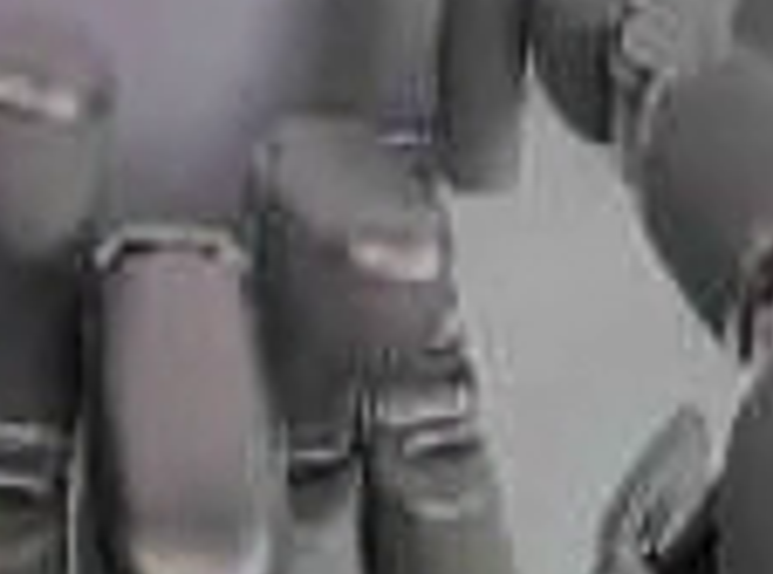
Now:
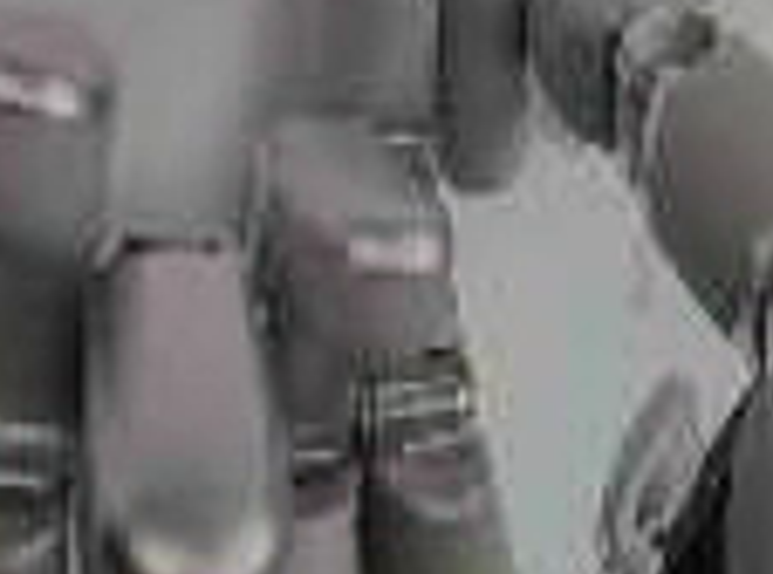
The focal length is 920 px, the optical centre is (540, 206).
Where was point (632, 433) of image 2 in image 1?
[644, 456]
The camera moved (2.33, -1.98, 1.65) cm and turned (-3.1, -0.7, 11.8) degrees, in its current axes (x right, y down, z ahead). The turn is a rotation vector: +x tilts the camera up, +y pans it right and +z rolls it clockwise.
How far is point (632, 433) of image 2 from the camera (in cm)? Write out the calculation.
Same point in image 1: (644, 456)
Lens distortion: too large to triangulate
Depth ≈ 31.6 cm
